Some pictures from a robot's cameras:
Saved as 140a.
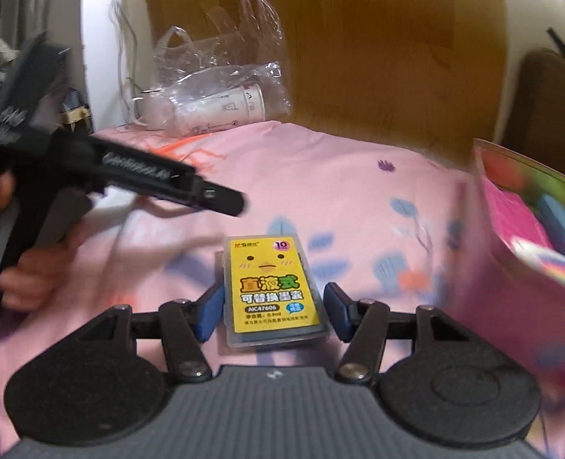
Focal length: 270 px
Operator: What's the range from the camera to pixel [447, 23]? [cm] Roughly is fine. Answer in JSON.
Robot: {"estimate_cm": 27}
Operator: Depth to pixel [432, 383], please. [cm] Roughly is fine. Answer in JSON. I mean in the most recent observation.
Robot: {"estimate_cm": 5}
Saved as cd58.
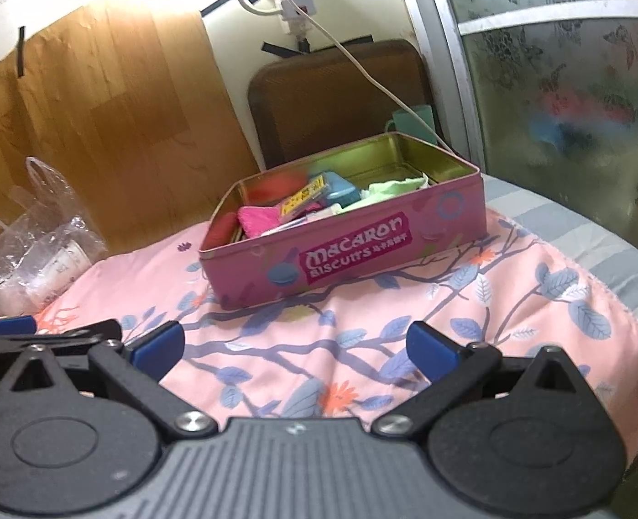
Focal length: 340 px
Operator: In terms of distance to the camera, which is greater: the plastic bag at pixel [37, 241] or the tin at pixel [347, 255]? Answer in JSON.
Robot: {"estimate": "plastic bag"}
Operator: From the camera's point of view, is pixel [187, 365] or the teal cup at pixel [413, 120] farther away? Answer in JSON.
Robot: {"estimate": "teal cup at pixel [413, 120]"}
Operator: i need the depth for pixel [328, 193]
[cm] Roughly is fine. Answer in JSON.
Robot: {"estimate_cm": 47}
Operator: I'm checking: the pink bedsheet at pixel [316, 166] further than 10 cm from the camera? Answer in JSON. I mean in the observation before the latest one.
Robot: {"estimate": true}
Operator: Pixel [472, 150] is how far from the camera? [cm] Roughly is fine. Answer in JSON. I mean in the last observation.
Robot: {"estimate_cm": 67}
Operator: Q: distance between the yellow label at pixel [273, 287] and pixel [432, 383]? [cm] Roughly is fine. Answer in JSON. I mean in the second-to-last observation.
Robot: {"estimate_cm": 10}
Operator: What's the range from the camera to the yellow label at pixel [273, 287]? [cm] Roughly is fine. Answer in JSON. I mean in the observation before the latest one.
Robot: {"estimate_cm": 14}
